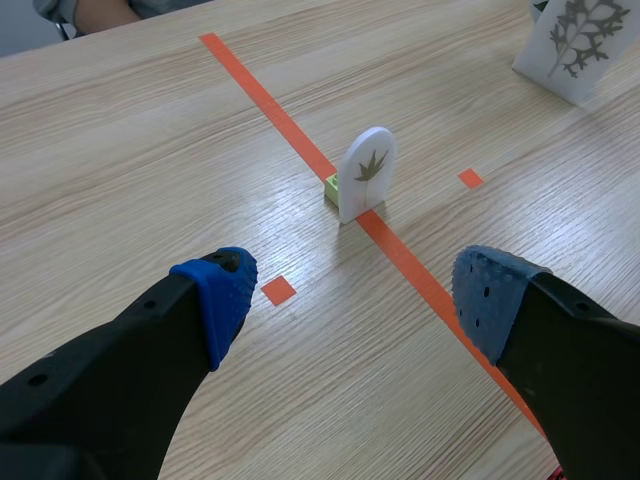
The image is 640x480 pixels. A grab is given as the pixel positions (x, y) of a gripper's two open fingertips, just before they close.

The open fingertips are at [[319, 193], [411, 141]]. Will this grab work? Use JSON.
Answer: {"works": true}

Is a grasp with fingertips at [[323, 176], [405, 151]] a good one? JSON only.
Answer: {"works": true}

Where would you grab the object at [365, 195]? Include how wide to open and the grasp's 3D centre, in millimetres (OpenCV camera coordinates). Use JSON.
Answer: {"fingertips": [[335, 153], [398, 175]], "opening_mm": 50, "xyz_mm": [33, -62, 295]}

